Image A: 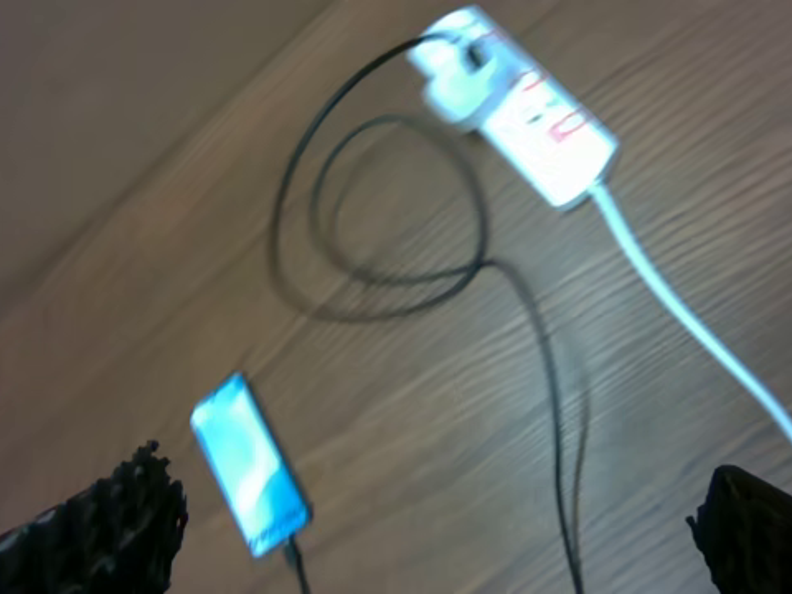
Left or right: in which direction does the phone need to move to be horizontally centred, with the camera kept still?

right

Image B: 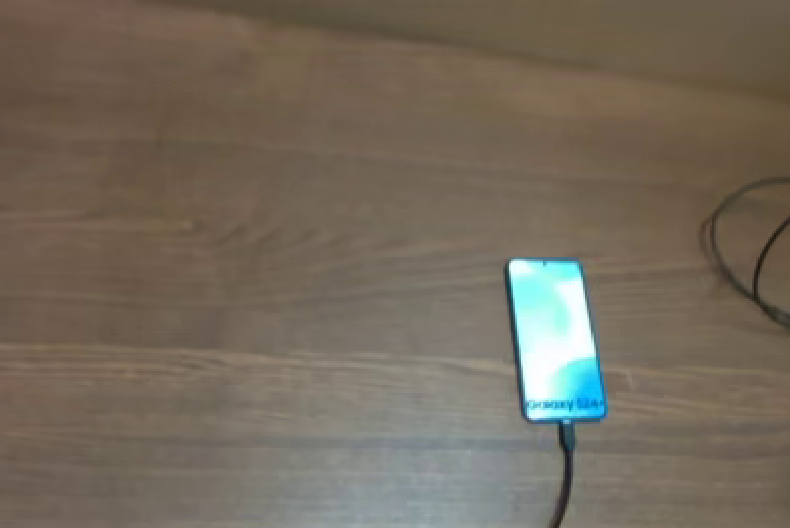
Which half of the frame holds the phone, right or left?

right

